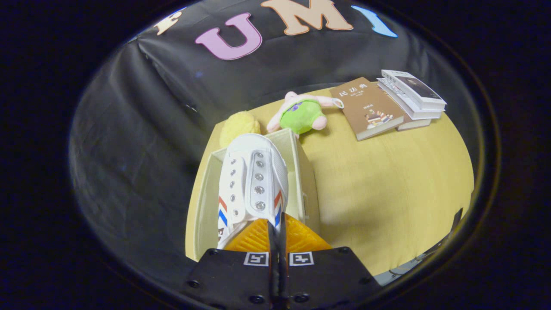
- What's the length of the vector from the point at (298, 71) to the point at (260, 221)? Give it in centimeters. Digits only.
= 73.6
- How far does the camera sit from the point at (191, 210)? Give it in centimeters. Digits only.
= 49.4
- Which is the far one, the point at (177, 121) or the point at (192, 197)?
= point at (177, 121)
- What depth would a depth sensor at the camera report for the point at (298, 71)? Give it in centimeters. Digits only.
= 56.5
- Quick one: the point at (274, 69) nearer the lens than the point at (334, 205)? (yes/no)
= no
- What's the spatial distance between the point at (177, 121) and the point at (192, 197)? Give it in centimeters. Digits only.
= 50.3
